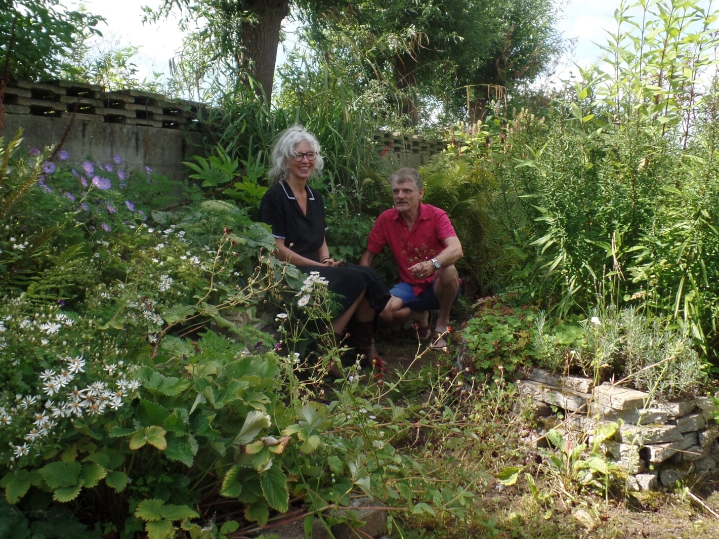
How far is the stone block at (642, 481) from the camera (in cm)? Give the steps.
Endpoints: (627, 482), (657, 482)
Physical size ~ 14.3 cm
Size in pixels = 657 - 627 = 30 px
Focal length ~ 660 px
Distance = focal length * physical size / size in pixels = 660 * 14.3 / 30 = 314.6 cm
